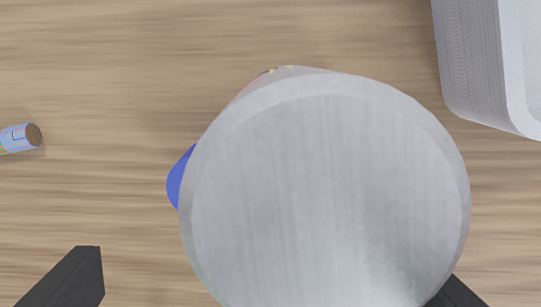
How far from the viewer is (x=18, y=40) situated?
187 mm

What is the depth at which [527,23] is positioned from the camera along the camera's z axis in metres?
0.185

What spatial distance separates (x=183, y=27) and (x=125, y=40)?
32mm

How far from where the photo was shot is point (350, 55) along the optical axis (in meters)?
0.191

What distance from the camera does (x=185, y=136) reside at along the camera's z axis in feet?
0.658

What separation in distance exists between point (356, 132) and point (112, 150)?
0.165 m

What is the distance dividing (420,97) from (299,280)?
0.144m

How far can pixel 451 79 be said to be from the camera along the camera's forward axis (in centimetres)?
18.2

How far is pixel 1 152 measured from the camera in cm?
19.0

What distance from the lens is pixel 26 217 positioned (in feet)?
0.697

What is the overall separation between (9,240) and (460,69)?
10.49 inches

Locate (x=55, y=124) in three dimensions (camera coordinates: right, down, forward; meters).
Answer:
(-0.121, -0.016, 0.198)

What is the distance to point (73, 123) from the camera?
198 millimetres

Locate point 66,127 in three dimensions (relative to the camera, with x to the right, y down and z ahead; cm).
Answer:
(-11.5, -1.5, 19.9)
